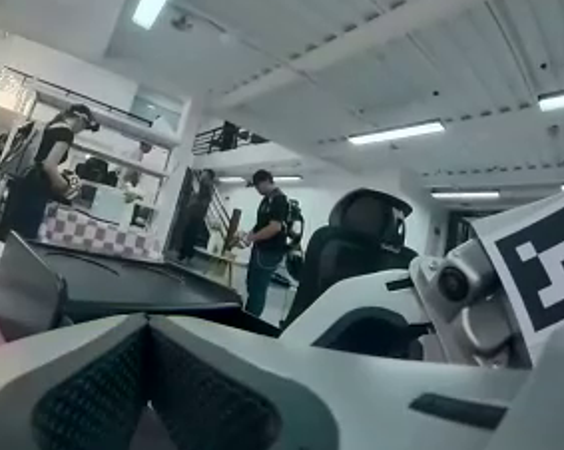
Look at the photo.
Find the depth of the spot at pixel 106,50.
120 in

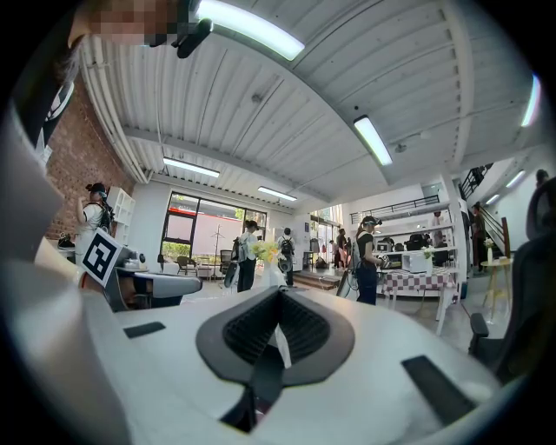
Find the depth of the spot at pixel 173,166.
110 in

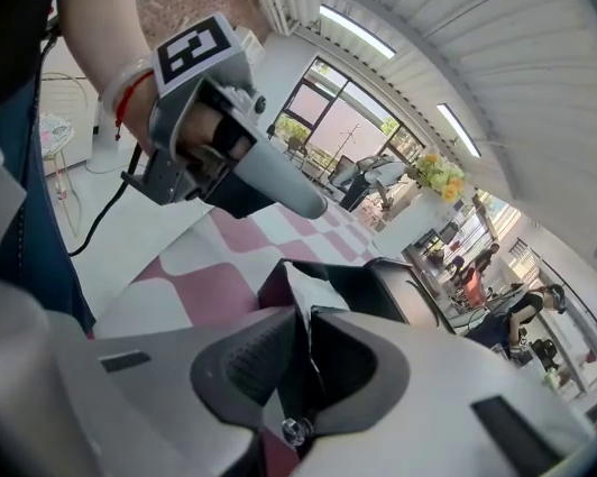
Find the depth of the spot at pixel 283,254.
10 in

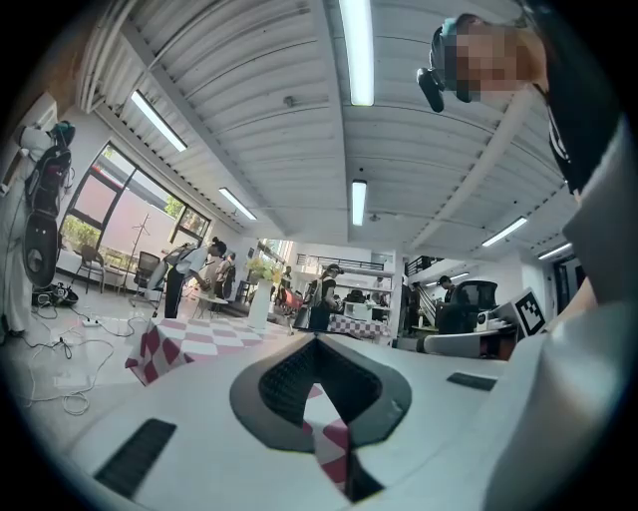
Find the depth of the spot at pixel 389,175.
82 in

